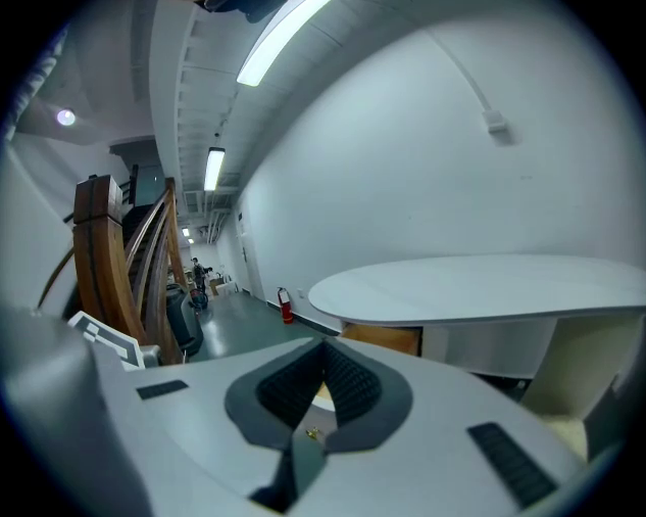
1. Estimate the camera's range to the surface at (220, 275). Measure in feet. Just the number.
18
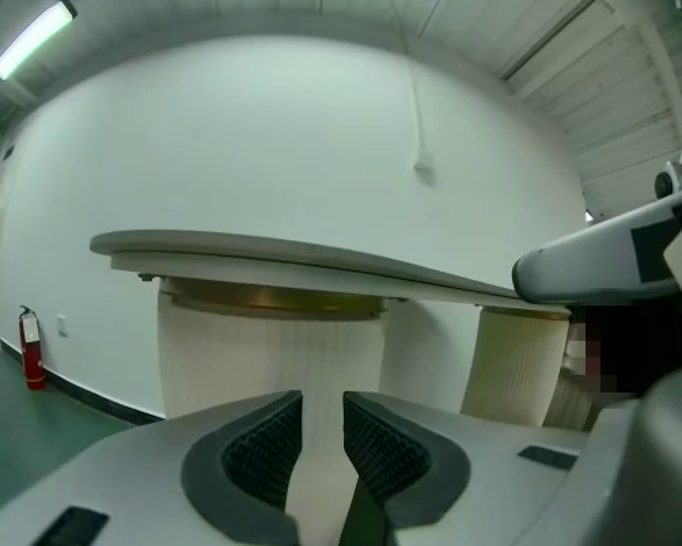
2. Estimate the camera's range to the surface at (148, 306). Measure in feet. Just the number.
2
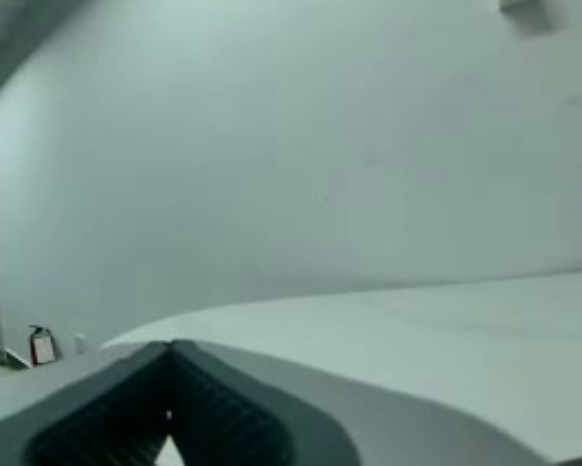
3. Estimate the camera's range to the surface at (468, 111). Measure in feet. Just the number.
2
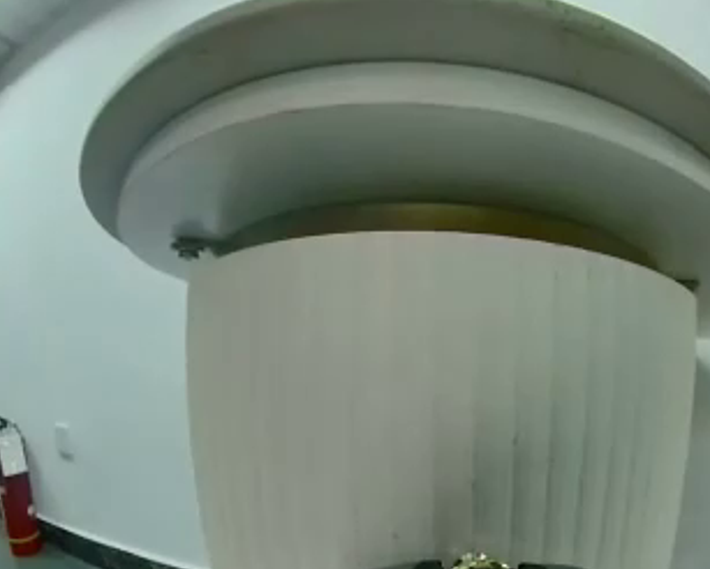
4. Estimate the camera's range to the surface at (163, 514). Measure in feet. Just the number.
3
